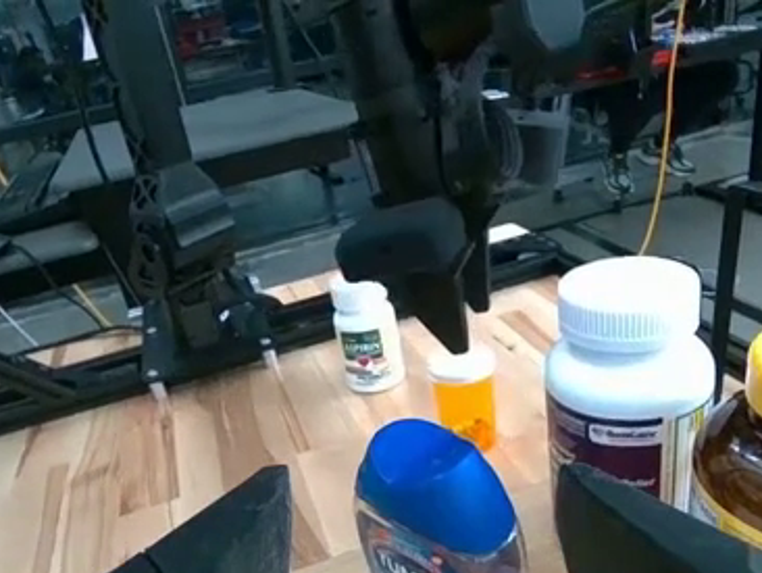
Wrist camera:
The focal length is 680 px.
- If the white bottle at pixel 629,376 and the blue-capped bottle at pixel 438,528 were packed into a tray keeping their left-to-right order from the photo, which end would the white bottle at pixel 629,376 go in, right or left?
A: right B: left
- A: right
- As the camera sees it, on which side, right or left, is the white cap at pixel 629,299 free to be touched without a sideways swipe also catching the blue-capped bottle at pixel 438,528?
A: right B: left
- A: right
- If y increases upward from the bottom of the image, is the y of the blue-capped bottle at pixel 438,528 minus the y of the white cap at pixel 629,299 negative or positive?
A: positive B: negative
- B: negative
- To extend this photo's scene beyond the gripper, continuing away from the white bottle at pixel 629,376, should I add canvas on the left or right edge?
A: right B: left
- B: left
